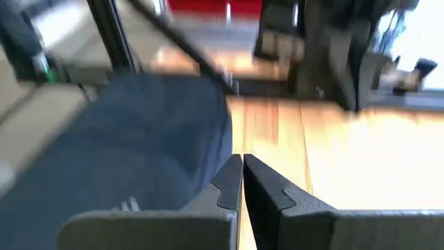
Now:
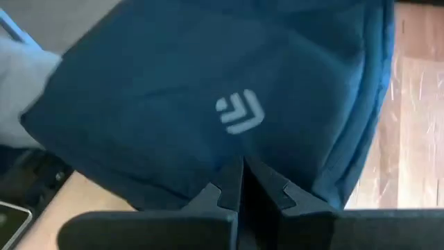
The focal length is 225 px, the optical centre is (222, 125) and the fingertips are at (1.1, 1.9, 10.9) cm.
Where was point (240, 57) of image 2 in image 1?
[126, 175]
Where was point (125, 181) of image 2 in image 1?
out of view
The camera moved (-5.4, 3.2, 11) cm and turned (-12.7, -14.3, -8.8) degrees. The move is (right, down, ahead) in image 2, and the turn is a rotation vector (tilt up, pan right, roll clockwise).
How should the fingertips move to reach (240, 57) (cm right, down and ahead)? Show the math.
Match in image 1: (126, 175)
Lens distortion: small
Without the rotation = (126, 175) rotated by (12.7, 14.3, 8.8) degrees = (186, 113)
Parallax in y = 113 - 57 = 56 px
Pixels from centre = 113 - 125 = -12 px
Depth = (focal length · move down - pixels from centre · move ahead) / parallax = (225 · 3.2 - (-12) · 11) / 56 = (720 - (-132)) / 56 = 852 / 56 = 15.2 cm
Right of the camera = (x - centre x) · depth / focal length = (240 - 222) · 15.2 / 225 = 1.2 cm
Down from the camera = (y - centre y) · depth / focal length = (57 - 125) · 15.2 / 225 = -4.6 cm
From the fingertips = (right, down, depth) - fingertips = (1.2, -4.6, 15.2) - (1.1, 1.9, 10.9) = (0.1, -6.5, 4.3) cm
Would the fingertips close on that exact spot? no
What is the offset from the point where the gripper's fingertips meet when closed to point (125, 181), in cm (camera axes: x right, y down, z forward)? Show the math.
Match in image 1: out of view, so can't triangulate
Depth ≈ 13.1 cm
Right of the camera = (x - centre x) · depth / focal length = (125 - 222) · 13.1 / 225 = -5.6 cm
Down from the camera = (y - centre y) · depth / focal length = (181 - 125) · 13.1 / 225 = 3.3 cm
From the fingertips = (right, down, depth) - fingertips = (-5.6, 3.3, 13.1) - (1.1, 1.9, 10.9) = (-6.7, 1.4, 2.2) cm
Would the fingertips close on that exact spot? no
